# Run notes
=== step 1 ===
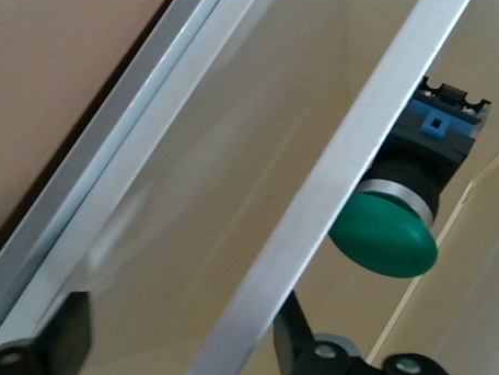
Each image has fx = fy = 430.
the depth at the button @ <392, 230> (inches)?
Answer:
approx. 6.0in
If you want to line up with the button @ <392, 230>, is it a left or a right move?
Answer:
right
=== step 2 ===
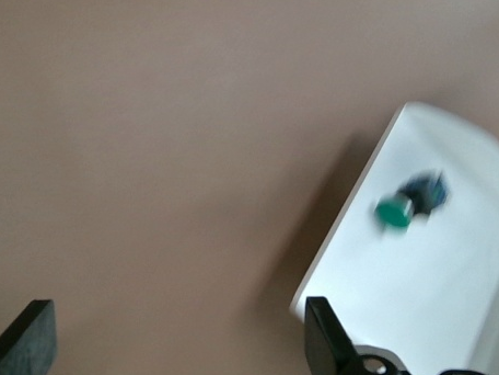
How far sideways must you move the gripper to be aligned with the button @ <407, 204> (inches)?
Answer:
right: 8.7in
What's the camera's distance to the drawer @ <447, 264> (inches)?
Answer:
approx. 19.4in
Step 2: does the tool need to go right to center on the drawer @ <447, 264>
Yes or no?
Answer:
yes
